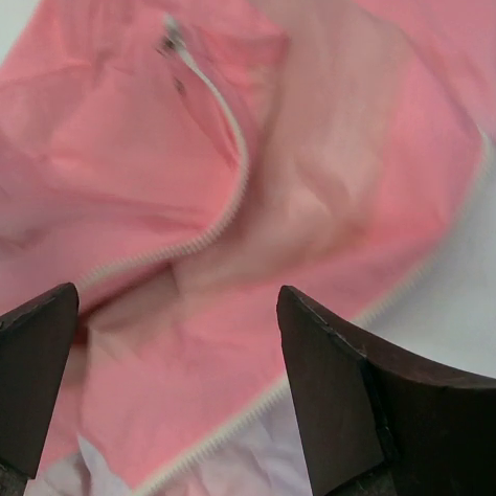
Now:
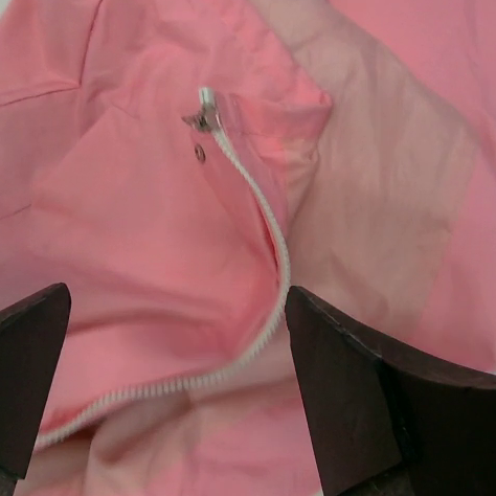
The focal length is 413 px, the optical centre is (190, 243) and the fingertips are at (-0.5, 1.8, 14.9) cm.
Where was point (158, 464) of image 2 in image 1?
[149, 334]
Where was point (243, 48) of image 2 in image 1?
[212, 4]
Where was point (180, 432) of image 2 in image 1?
[168, 313]
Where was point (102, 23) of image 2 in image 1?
[102, 4]
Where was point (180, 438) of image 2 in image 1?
[168, 317]
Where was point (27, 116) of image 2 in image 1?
[48, 89]
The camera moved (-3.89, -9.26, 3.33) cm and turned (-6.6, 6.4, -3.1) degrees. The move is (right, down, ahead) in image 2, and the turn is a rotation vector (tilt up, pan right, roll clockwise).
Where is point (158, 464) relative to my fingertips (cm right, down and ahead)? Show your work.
In image 1: (149, 334)
Lens distortion: small
With the camera's turn undone = (149, 334) rotated by (6.6, -6.4, 3.1) degrees = (99, 283)
Shift in y = 283 − 464 = -181 px
Pixels from centre = 283 − 243 = 40 px
Depth = (focal length × move down − pixels from centre × move ahead) ÷ shift = (413 × (-9.26) − 40 × 3.33) ÷ (-181) = (-3824.38 − 133.2) ÷ (-181) = -3957.58 ÷ (-181) = 21.9 cm
Right of the camera = (x − centre x) × depth ÷ focal length = (158 − 190) × 21.9 ÷ 413 = -1.7 cm
Down from the camera = (y − centre y) × depth ÷ focal length = (464 − 243) × 21.9 ÷ 413 = 11.7 cm
Offset = (right, down, depth) − fingertips = (-1.7, 11.7, 21.9) − (-0.5, 1.8, 14.9) = (-1.2, 9.9, 7.0) cm
Between the fingers? no
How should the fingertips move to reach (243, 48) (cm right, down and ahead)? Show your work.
In image 1: (212, 4)
Lens distortion: small
With the camera's turn undone = (212, 4) rotated by (6.6, -6.4, 3.1) degrees = (181, -63)
Shift in y = -63 − 48 = -111 px
Pixels from centre = -63 − 243 = -306 px
Depth = (focal length × move down − pixels from centre × move ahead) ÷ shift = (413 × (-9.26) − (-306) × 3.33) ÷ (-111) = (-3824.38 − (-1018.98)) ÷ (-111) = -2805.4 ÷ (-111) = 25.3 cm
Right of the camera = (x − centre x) × depth ÷ focal length = (243 − 190) × 25.3 ÷ 413 = 3.2 cm
Down from the camera = (y − centre y) × depth ÷ focal length = (48 − 243) × 25.3 ÷ 413 = -11.9 cm
Offset = (right, down, depth) − fingertips = (3.2, -11.9, 25.3) − (-0.5, 1.8, 14.9) = (3.7, -13.7, 10.4) cm
Between the fingers? no
